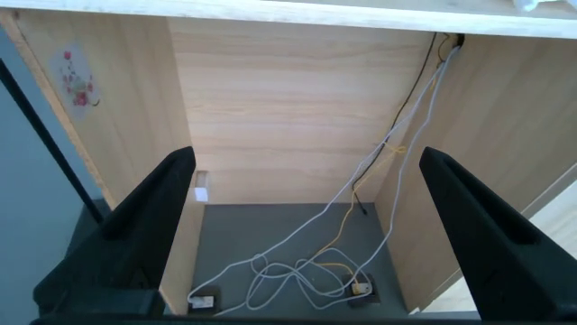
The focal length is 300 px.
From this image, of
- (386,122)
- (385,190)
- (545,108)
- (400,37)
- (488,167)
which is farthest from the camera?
(385,190)

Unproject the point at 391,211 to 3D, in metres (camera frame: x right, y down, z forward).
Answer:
(0.391, 0.136, 1.177)

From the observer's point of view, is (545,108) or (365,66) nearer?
(545,108)

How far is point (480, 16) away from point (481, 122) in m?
0.514

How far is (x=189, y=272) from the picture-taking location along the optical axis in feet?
3.395

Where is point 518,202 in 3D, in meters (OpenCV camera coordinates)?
(0.476, 0.053, 0.641)

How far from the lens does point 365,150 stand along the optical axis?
1118mm

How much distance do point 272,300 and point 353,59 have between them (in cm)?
82.3

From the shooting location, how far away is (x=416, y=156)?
1017 millimetres

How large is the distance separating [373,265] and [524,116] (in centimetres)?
73.3

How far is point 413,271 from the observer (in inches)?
40.94

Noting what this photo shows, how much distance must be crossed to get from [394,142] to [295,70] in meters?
0.457

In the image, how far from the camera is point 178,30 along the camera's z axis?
0.763 meters

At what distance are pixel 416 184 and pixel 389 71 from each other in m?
0.376

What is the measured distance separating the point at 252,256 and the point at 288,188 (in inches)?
11.81

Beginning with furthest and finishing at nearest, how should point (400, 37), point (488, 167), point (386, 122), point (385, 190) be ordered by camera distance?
point (385, 190), point (386, 122), point (400, 37), point (488, 167)

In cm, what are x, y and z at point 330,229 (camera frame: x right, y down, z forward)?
(16.4, 21.7, 123.9)

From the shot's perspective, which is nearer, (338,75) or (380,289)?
(338,75)

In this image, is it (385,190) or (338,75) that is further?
(385,190)

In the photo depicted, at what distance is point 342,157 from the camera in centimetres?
113.8

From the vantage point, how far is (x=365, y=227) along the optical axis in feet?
4.125

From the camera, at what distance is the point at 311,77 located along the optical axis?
2.910 feet

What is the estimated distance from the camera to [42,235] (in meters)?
1.144
